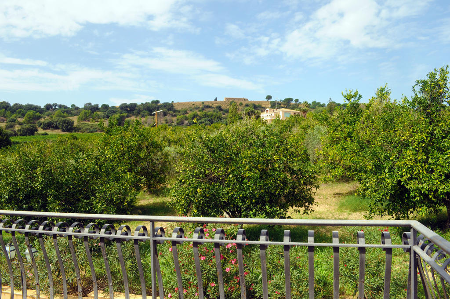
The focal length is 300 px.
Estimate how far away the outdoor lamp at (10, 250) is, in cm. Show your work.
Edge pixels: (8, 243), (13, 258)
Physical size ≈ 30.0 cm
Apparent size = sqrt((13 - 8)^2 + (258 - 243)^2) = 16 px
Depth = focal length * physical size / apparent size = 300 * 30.0 / 16 = 562.5 cm
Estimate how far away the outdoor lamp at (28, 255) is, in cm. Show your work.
Edge pixels: (35, 247), (27, 261)
Physical size ≈ 24.1 cm
Apparent size = sqrt((35 - 27)^2 + (261 - 247)^2) = 16 px
Depth = focal length * physical size / apparent size = 300 * 24.1 / 16 = 451.9 cm
